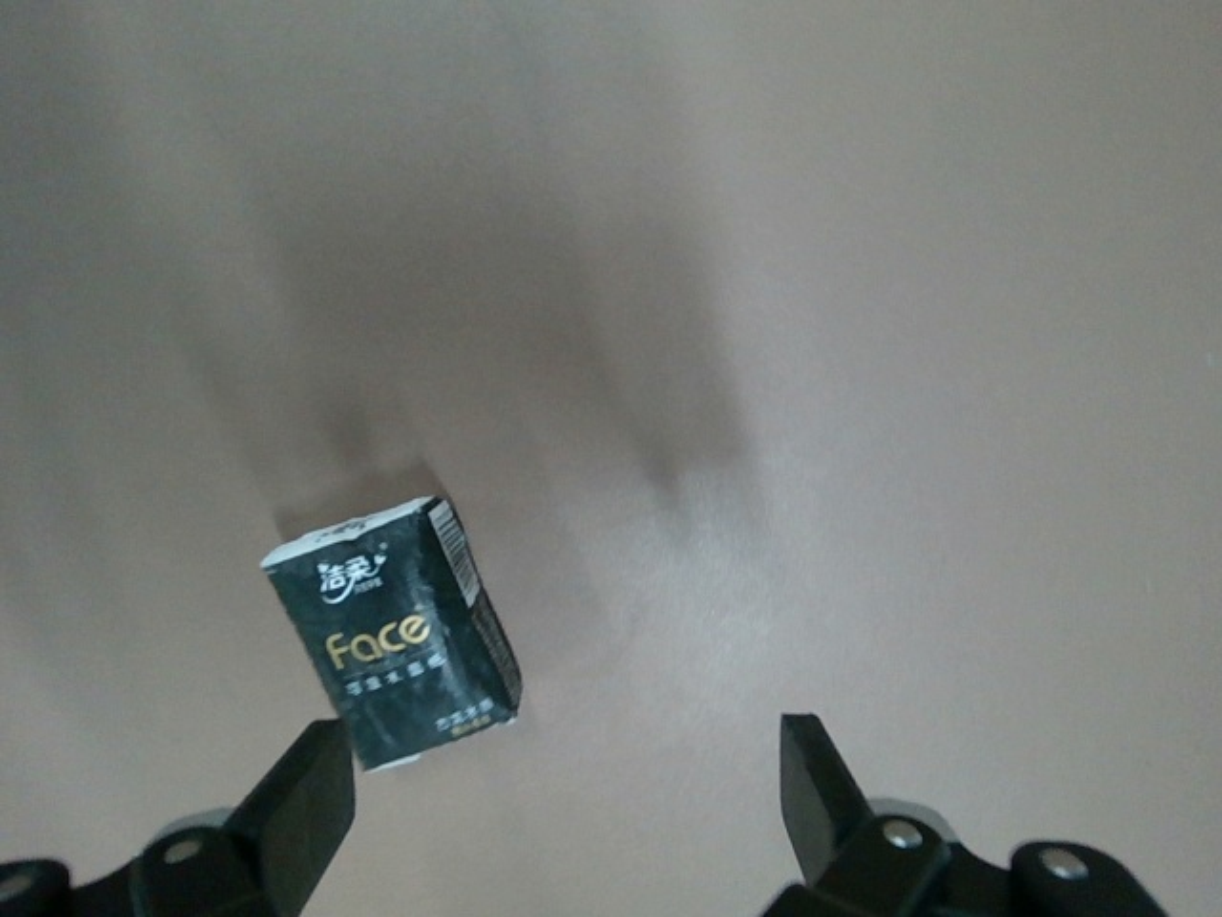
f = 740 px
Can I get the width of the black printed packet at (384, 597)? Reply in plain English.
I'd put it at 53 mm.

